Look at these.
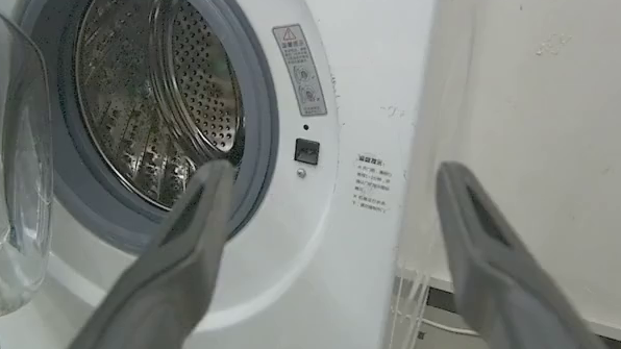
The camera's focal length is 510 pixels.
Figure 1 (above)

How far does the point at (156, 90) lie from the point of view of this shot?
81.0 centimeters

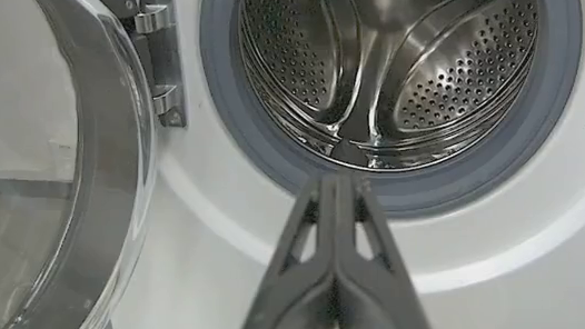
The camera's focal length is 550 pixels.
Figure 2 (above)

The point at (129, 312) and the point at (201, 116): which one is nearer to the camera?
the point at (201, 116)

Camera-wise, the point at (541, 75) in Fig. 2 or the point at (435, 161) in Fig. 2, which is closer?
the point at (541, 75) in Fig. 2

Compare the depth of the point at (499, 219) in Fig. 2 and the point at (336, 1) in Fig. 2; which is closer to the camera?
the point at (499, 219) in Fig. 2

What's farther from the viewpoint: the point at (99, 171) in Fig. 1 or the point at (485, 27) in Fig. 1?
the point at (485, 27) in Fig. 1

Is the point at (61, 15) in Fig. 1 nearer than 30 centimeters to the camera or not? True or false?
false

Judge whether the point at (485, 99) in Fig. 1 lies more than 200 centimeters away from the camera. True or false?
false

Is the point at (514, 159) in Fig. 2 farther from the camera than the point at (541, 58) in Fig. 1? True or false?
false

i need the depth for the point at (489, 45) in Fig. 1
84.6 centimeters

